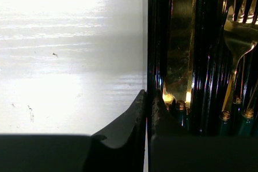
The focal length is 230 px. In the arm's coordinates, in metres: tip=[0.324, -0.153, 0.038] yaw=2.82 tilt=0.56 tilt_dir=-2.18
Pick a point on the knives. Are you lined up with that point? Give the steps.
Knives: pixel (182, 26)
Going straight down, the gripper lands at: (146, 82)
Gap right in the picture ≈ 0.023 m
Gap up in the picture ≈ 0.041 m
Picture right, in the arm's axes = (cos(yaw), sin(yaw)) = (cos(2.82), sin(2.82)) = (-0.949, 0.316)
Picture up, in the arm's axes = (-sin(yaw), cos(yaw)) = (-0.316, -0.949)
Move = gap right × picture right + gap up × picture up = 0.023 × (-0.949, 0.316) + 0.041 × (-0.316, -0.949) = (-0.035, -0.032) m
New position = tip + move = (0.324, -0.153) + (-0.035, -0.032) = (0.289, -0.185) m
Distance to move = √((-0.035)² + (-0.032)²) = 0.047 m
Lined up (within 0.02 m)? 0.047 ≥ 0.02, so no
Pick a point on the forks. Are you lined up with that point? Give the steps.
Forks: pixel (251, 21)
Going straight down, the gripper lands at: (146, 82)
Gap right in the picture ≈ 0.067 m
Gap up in the picture ≈ 0.046 m
Picture right, in the arm's axes = (cos(yaw), sin(yaw)) = (cos(2.82), sin(2.82)) = (-0.949, 0.316)
Picture up, in the arm's axes = (-sin(yaw), cos(yaw)) = (-0.316, -0.949)
Move = gap right × picture right + gap up × picture up = 0.067 × (-0.949, 0.316) + 0.046 × (-0.316, -0.949) = (-0.078, -0.022) m
New position = tip + move = (0.324, -0.153) + (-0.078, -0.022) = (0.246, -0.175) m
Distance to move = √((-0.078)² + (-0.022)²) = 0.081 m
Lined up (within 0.02 m)? 0.081 ≥ 0.02, so no
